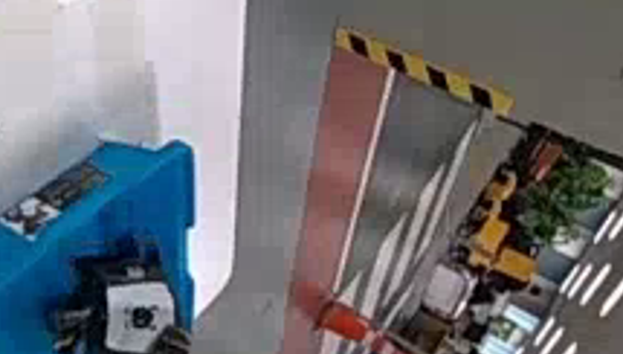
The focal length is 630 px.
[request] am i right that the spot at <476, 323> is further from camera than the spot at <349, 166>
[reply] Yes
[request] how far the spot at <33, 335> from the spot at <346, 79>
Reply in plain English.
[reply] approx 2.86 m
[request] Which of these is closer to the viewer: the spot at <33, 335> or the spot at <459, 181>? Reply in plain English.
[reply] Going with the spot at <33, 335>.
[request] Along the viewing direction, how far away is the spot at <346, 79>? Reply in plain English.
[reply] The camera is 3.30 m from the spot at <346, 79>.
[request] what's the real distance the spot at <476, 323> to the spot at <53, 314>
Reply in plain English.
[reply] Just about 9.80 m.
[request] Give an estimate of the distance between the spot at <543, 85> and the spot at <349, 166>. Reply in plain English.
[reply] ~1.68 m
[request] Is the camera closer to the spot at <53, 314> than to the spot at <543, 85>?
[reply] Yes
